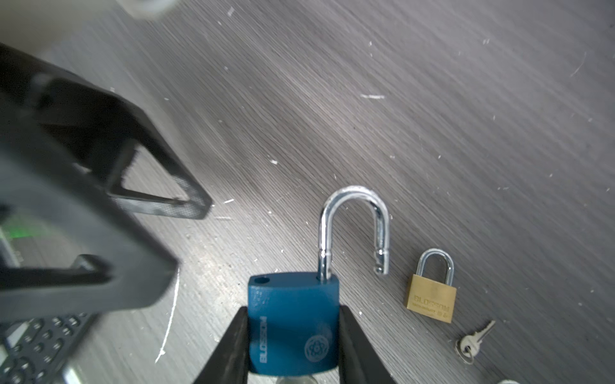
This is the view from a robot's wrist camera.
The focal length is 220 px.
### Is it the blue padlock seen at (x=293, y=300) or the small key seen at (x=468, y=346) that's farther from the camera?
small key

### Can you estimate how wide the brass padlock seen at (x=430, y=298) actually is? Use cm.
3.5

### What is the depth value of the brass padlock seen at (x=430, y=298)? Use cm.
17.6

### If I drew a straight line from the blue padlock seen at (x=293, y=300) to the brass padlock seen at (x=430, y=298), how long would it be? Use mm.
156

